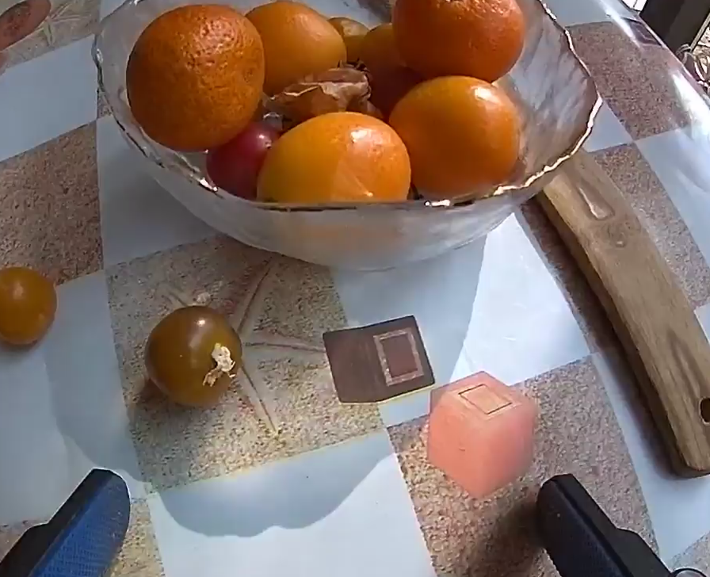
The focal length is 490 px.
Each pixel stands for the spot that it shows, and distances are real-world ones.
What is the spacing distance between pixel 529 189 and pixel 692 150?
12.3cm

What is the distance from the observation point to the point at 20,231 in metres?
0.134

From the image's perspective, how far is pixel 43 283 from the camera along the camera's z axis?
11.6 centimetres

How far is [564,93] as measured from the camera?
0.377 ft

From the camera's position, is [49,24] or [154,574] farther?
[49,24]

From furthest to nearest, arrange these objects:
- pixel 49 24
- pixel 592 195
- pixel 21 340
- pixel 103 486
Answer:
1. pixel 49 24
2. pixel 592 195
3. pixel 21 340
4. pixel 103 486

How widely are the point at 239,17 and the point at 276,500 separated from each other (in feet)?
0.376

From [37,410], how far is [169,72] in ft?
0.310

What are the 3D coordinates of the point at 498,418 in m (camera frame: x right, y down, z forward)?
(0.037, 0.032, 0.118)

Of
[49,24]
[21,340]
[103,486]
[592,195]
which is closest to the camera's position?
[103,486]

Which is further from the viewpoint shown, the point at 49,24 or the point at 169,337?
the point at 49,24

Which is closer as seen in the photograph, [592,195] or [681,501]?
[681,501]

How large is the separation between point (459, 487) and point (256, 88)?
107 mm

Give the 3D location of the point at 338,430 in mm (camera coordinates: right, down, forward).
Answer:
(-4, 34, 115)

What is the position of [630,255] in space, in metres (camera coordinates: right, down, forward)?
(0.082, -0.011, 0.130)

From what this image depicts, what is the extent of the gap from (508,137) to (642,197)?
0.067m

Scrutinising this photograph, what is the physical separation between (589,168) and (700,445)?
9.1 cm

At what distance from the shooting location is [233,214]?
98 millimetres

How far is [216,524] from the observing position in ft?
0.338

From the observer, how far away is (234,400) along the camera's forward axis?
116mm

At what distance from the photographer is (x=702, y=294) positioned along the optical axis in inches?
5.18

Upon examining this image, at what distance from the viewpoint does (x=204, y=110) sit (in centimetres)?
9.8

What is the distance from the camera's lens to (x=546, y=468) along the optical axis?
113 mm
